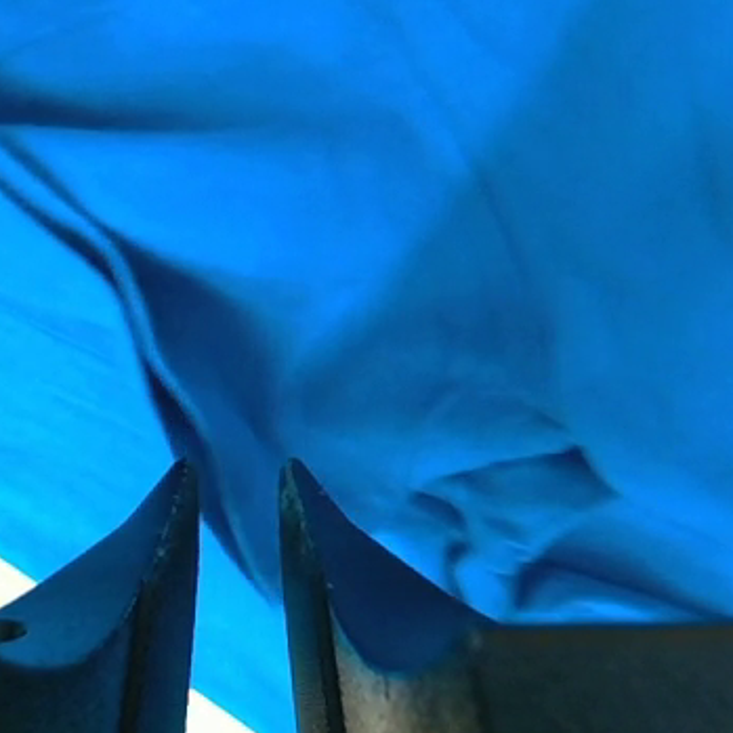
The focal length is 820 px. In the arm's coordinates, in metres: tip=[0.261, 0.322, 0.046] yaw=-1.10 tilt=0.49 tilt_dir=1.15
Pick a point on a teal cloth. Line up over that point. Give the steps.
Teal cloth: at (528, 190)
Where the gripper would land: (274, 425)
Gap right in the picture ≈ 0.042 m
Gap up in the picture ≈ 0.053 m
Picture right, in the arm's axes = (cos(yaw), sin(yaw)) = (cos(-1.10), sin(-1.10)) = (0.454, -0.891)
Picture up, in the arm's axes = (-sin(yaw), cos(yaw)) = (0.891, 0.454)
Move = gap right × picture right + gap up × picture up = 0.042 × (0.454, -0.891) + 0.053 × (0.891, 0.454) = (0.066, -0.013) m
Target = tip + move = (0.261, 0.322) + (0.066, -0.013) = (0.327, 0.309) m
Length of the move = √(0.066² + (-0.013)²) = 0.067 m
Already lined up (within 0.02 m)? 0.067 ≥ 0.02, so no
